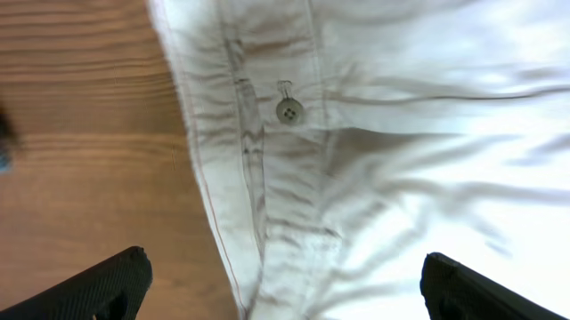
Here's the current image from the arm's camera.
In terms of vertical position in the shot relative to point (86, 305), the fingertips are further up.
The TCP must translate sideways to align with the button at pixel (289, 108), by 0.003 m to the right.
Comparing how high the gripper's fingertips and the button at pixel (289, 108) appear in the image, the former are lower.
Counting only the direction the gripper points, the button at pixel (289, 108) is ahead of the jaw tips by 0.108 m.
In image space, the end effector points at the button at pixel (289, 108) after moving up.
